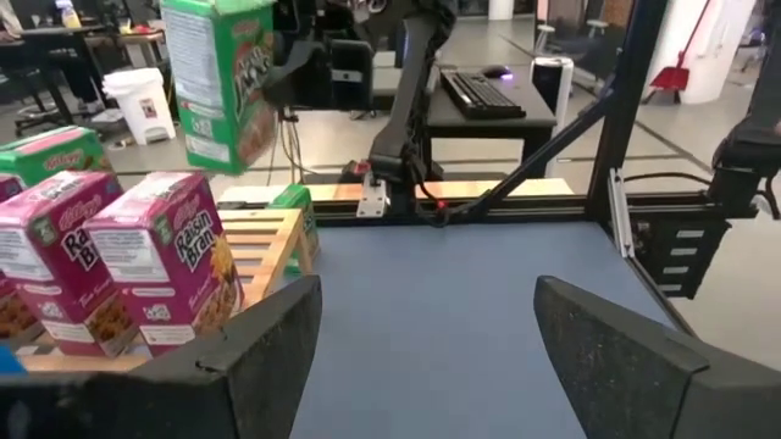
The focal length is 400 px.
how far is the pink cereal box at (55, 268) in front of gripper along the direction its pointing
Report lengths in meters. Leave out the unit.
0.125
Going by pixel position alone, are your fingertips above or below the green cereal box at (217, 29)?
below
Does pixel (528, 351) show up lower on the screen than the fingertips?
yes
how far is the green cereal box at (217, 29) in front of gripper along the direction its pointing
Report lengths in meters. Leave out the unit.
0.162
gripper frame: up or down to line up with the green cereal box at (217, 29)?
up
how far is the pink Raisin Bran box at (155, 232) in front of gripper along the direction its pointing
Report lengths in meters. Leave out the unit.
0.115
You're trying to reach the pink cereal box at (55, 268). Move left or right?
left
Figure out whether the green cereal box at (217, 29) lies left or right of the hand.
left
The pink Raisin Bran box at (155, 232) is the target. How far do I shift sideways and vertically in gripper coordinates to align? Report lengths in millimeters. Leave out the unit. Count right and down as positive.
-149, 27
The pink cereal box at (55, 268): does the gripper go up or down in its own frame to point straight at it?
down
